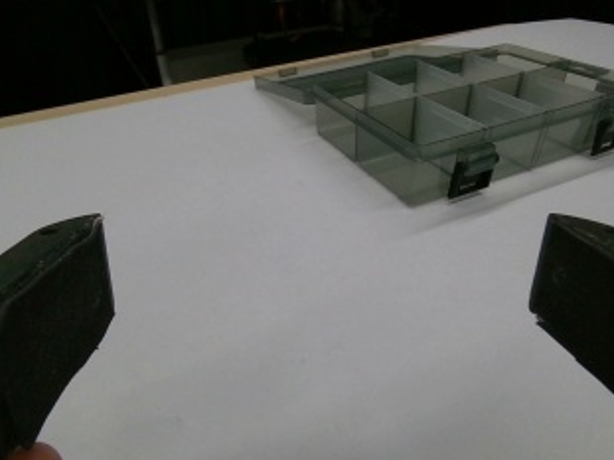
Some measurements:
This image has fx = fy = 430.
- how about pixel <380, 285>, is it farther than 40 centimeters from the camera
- no
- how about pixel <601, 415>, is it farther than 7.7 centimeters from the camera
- yes
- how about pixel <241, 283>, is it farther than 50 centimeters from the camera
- no
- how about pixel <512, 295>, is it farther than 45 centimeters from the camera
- no
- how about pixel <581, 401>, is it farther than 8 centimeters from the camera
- yes
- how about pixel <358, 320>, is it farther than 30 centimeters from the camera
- no
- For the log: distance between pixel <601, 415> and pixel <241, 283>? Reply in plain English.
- About 15.2 centimeters apart.
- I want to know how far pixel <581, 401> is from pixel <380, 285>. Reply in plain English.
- It comes to 8.9 centimeters.
